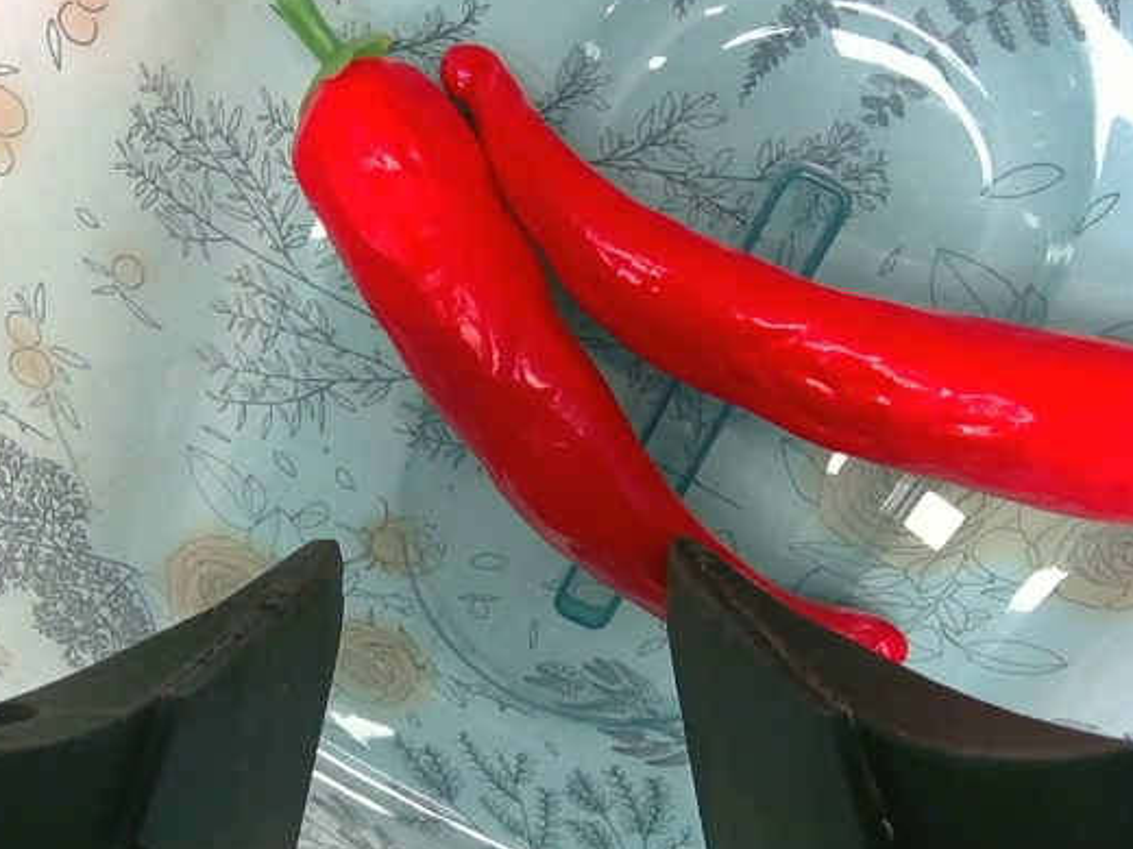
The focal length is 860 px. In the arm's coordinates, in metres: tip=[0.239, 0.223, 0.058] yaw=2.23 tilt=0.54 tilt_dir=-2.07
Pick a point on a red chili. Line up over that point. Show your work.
Red chili: pixel (1064, 423)
Where the gripper would land: (516, 533)
Gap right in the image ≈ 0.085 m
Gap up in the image ≈ 0.029 m
Image right, in the arm's axes = (cos(yaw), sin(yaw)) = (cos(2.23), sin(2.23)) = (-0.612, 0.790)
Image up, in the arm's axes = (-sin(yaw), cos(yaw)) = (-0.790, -0.612)
Move = gap right · image right + gap up · image up = 0.085 · (-0.612, 0.790) + 0.029 · (-0.790, -0.612) = (-0.075, 0.049) m
New position = tip + move = (0.239, 0.223) + (-0.075, 0.049) = (0.164, 0.272) m
Distance to move = √((-0.075)² + 0.049²) = 0.090 m
Lined up before the move (within 0.02 m)? 0.090 ≥ 0.02, so no
